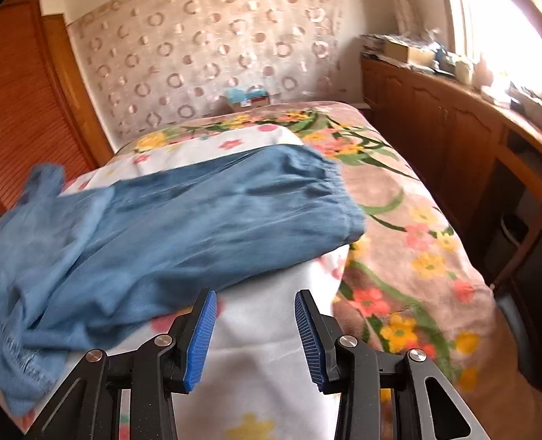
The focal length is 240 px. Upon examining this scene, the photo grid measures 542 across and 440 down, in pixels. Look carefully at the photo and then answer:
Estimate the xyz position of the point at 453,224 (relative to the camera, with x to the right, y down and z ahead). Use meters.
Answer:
(0.945, 0.004, 0.994)

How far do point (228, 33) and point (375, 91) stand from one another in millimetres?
1212

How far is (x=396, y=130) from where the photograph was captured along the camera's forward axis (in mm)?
1439

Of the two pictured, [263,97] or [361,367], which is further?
[263,97]

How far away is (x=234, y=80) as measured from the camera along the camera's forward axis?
1755 mm

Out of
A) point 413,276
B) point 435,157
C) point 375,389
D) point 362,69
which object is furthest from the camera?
point 362,69

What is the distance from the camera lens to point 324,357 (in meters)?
0.069

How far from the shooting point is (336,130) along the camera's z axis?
3.399ft

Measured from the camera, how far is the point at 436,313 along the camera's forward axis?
36.4 cm

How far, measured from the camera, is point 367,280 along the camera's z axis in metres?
0.443

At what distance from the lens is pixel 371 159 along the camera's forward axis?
80.1 cm

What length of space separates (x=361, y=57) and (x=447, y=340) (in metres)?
2.052

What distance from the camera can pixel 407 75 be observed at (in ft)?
3.638

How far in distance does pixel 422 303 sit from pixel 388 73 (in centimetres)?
157.1

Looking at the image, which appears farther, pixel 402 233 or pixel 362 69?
pixel 362 69

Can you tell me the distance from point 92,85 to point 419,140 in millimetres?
2640

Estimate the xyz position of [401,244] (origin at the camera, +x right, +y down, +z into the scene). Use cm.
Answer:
(30.3, 5.1, 50.3)

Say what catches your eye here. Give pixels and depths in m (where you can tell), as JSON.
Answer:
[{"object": "white floral sheet", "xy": [257, 390]}, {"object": "floral blanket", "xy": [404, 250], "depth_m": 0.489}, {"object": "pants", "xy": [164, 234]}]
